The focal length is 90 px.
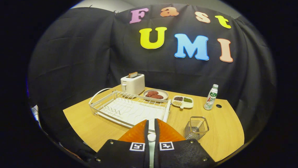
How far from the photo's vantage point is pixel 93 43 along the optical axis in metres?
0.715

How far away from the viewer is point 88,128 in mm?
288

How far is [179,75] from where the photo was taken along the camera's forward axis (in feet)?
2.617

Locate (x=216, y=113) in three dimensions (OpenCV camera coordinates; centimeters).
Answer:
(44.6, 22.0, 39.9)

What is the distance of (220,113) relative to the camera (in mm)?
386

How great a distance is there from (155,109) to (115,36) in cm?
107.2

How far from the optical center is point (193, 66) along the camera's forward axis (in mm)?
723

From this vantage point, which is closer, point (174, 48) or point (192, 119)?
point (192, 119)

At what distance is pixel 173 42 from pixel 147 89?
1.914 feet

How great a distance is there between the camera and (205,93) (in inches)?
29.16

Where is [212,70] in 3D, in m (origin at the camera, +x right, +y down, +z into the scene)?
(0.615, -0.157, 0.654)

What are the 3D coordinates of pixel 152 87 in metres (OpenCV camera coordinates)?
(0.037, 0.041, 0.929)

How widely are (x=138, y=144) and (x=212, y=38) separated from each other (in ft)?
3.267

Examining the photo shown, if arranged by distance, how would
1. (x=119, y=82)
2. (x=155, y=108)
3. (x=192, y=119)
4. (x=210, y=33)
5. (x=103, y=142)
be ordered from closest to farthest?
(x=103, y=142) < (x=192, y=119) < (x=155, y=108) < (x=210, y=33) < (x=119, y=82)

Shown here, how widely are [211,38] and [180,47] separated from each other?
0.373 metres

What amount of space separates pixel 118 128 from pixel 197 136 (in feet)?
1.123

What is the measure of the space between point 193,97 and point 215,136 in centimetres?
46.7

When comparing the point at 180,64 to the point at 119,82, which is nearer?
the point at 180,64

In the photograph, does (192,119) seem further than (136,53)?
No

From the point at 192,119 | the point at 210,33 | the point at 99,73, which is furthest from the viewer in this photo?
the point at 99,73

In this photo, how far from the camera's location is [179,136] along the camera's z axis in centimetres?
7.6

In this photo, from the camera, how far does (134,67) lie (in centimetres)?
93.0

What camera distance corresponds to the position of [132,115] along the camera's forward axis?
42.2cm
